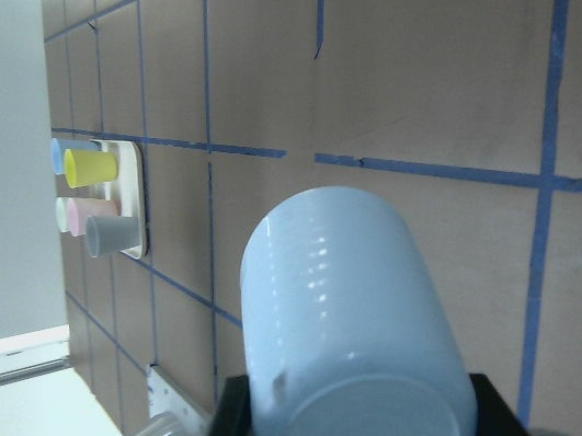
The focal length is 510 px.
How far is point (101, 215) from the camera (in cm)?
102.4
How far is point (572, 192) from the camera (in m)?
0.33
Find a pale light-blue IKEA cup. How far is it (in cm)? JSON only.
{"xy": [363, 392], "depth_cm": 11.5}
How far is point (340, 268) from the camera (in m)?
0.14
